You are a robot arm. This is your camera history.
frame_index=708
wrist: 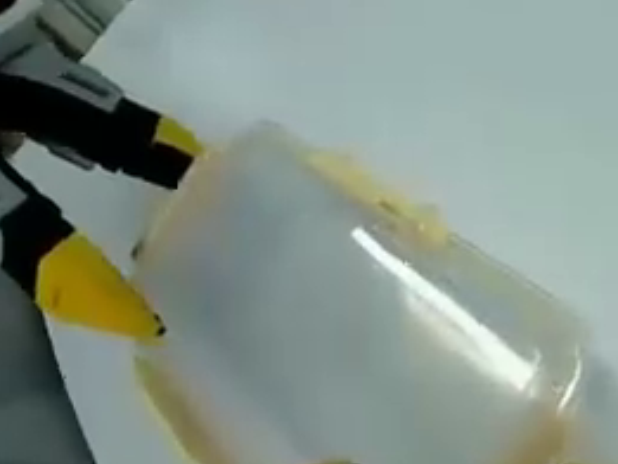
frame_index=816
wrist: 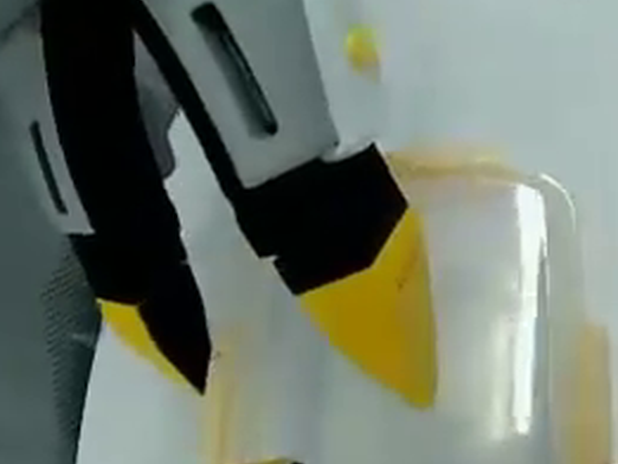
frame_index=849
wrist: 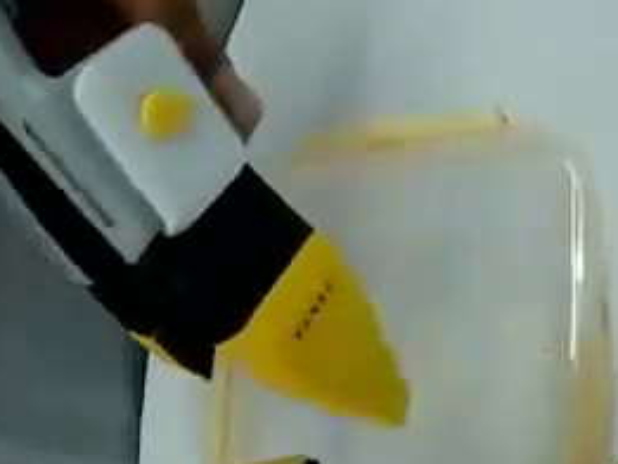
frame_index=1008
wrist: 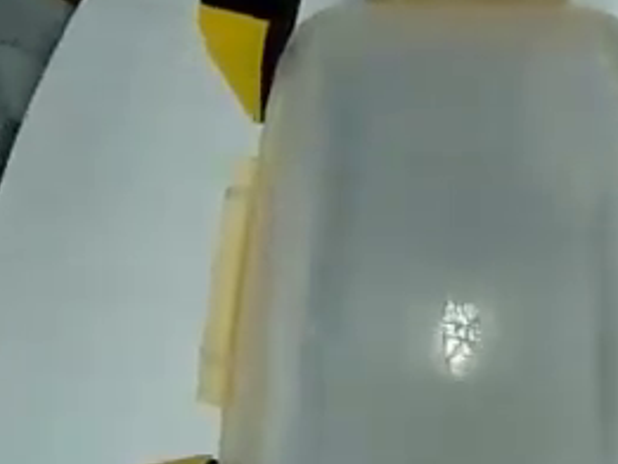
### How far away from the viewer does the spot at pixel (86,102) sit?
271 mm

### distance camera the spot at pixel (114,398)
203 mm

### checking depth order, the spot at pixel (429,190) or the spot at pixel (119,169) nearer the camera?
The spot at pixel (429,190)

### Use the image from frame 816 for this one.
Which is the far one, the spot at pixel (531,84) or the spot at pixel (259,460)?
The spot at pixel (531,84)

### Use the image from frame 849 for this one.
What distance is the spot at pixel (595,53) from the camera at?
190 mm

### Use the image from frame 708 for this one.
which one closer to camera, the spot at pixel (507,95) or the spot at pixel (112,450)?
The spot at pixel (507,95)

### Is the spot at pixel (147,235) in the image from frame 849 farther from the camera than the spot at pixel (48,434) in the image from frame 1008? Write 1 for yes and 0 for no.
0

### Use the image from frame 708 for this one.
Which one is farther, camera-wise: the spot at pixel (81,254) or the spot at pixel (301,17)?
The spot at pixel (301,17)

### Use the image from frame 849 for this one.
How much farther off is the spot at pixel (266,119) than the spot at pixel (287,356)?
200 mm

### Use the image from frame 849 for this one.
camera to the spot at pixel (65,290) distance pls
308 mm

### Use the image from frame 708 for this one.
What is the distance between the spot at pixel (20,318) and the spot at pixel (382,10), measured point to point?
400 mm

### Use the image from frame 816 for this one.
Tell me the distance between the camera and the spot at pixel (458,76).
269 mm

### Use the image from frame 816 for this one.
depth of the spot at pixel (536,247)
209 mm

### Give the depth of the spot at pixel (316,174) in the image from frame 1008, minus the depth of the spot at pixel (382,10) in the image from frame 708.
-151 mm

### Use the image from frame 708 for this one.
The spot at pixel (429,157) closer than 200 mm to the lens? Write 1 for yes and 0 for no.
0

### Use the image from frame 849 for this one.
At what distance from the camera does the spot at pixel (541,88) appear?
201 mm

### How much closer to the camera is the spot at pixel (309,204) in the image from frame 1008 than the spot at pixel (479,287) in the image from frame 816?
47 mm

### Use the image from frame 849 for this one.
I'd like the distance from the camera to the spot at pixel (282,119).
286 mm

